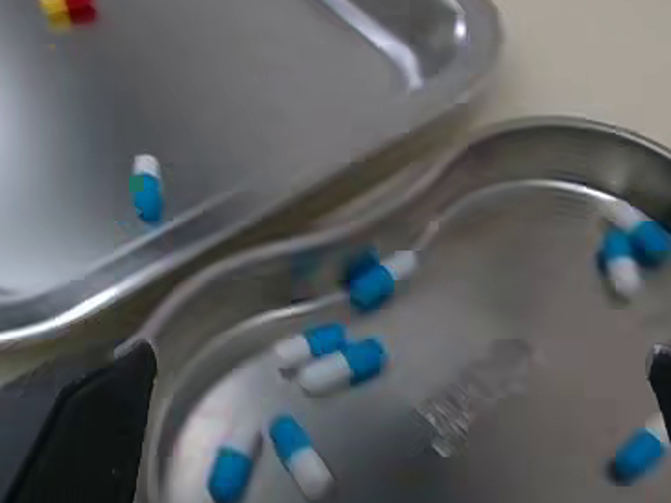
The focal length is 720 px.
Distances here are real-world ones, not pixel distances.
Prompt: need distance the point at (432, 214) to the point at (511, 297)
Response: 1.3 in

Prompt: How much distance separates the camera from the point at (349, 41)?
Response: 10.8 in

Prompt: Report the depth value at the point at (432, 214).
Response: 8.2 in

Prompt: Where along the depth axis is the point at (555, 330), counting from the camera?
Response: 7.8 in

Prompt: I'm wondering how far the point at (555, 330) is from the point at (537, 400).
Response: 0.9 in

Prompt: What's the distance from my viewpoint to the point at (537, 400)?
Response: 7.3 in

Prompt: The point at (235, 432) and the point at (349, 41): distance?
Response: 6.4 in

